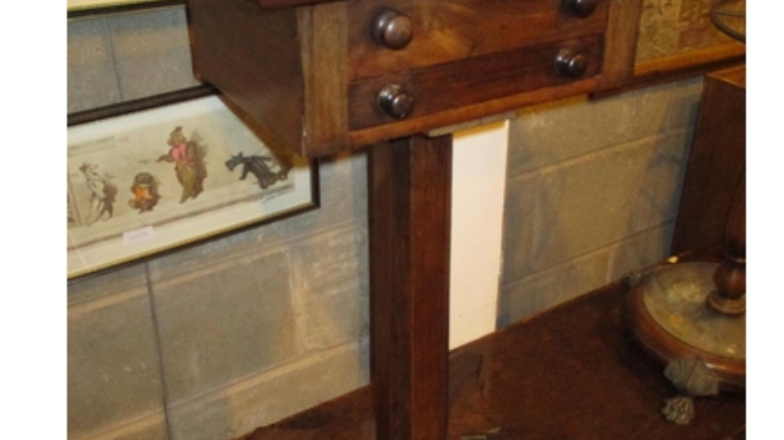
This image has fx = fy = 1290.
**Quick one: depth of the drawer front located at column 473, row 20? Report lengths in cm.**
118.8 cm

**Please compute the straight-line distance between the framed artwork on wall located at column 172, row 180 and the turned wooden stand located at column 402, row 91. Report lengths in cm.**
43.9 cm

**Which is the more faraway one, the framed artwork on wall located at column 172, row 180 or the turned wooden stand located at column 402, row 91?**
the framed artwork on wall

